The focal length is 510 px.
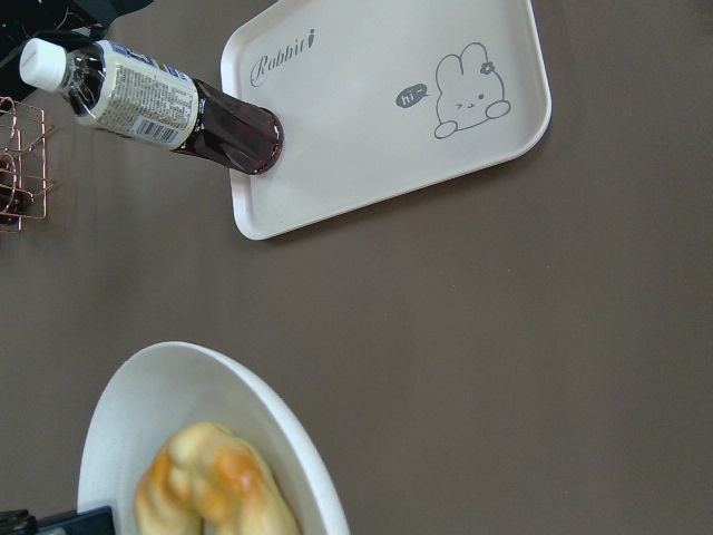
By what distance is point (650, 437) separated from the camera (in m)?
0.304

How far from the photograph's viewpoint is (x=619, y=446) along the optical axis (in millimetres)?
312

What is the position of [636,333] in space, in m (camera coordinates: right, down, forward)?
(0.169, 0.041, 0.311)

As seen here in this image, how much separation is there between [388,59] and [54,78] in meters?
0.247

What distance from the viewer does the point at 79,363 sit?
0.684 metres

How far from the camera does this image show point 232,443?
25.3 centimetres

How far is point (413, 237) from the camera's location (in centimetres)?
40.4

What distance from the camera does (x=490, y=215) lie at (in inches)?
14.52

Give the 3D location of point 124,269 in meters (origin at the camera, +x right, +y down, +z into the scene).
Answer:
(-0.289, 0.004, 0.637)

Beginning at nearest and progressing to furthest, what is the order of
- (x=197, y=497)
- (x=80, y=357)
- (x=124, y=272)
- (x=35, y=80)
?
(x=197, y=497), (x=35, y=80), (x=124, y=272), (x=80, y=357)

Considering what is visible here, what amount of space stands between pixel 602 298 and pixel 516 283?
0.055 meters

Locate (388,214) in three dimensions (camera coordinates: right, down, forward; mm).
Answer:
(25, -42, 419)

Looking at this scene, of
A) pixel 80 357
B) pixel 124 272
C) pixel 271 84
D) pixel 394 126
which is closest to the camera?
pixel 394 126

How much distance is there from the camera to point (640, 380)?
1.013ft

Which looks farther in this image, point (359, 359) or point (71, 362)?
point (71, 362)

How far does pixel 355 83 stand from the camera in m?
0.445

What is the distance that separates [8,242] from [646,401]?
36.23 inches

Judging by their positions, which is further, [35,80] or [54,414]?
[54,414]

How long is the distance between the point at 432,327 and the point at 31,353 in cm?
66.6

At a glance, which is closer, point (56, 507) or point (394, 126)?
point (394, 126)

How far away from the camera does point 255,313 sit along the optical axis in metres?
0.500

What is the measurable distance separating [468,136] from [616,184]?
10.9cm

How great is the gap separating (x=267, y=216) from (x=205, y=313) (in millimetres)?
131
